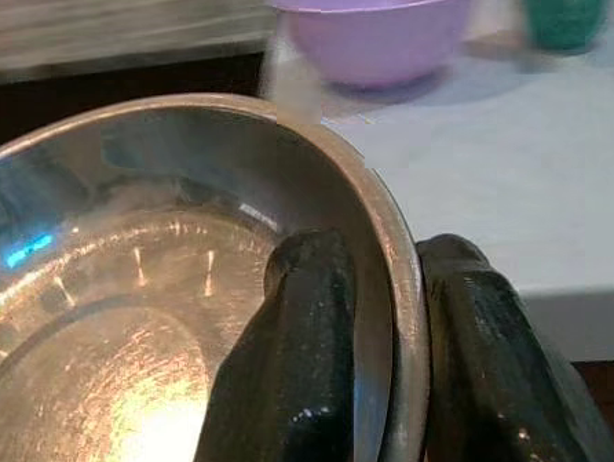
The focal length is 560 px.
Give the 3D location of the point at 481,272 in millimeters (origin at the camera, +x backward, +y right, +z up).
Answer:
(-77, 24, -6)

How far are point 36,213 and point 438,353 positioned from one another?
150mm

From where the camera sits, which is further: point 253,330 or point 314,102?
point 314,102

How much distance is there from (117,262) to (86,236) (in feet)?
0.054

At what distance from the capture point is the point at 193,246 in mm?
169

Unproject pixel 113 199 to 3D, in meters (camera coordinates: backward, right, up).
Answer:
(-0.180, -0.062, 0.010)

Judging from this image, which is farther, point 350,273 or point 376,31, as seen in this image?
point 376,31

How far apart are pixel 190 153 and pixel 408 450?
0.119m

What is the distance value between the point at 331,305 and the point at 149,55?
0.556 meters

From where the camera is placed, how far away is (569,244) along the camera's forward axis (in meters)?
0.236

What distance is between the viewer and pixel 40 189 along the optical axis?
0.178 m

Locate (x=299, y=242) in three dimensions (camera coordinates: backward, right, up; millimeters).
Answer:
(-90, -1, -2)

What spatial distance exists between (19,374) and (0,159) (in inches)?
2.54

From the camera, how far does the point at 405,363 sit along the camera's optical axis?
0.077 meters

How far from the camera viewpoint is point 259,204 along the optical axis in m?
0.159

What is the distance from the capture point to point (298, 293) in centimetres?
7.5

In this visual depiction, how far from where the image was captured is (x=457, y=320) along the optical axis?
0.232 feet

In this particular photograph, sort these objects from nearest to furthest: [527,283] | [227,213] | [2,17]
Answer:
[227,213], [527,283], [2,17]

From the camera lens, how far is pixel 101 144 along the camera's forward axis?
172 mm

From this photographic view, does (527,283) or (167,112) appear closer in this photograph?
(167,112)

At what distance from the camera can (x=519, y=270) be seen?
0.227 meters

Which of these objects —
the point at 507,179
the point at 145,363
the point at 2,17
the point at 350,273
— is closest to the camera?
the point at 350,273
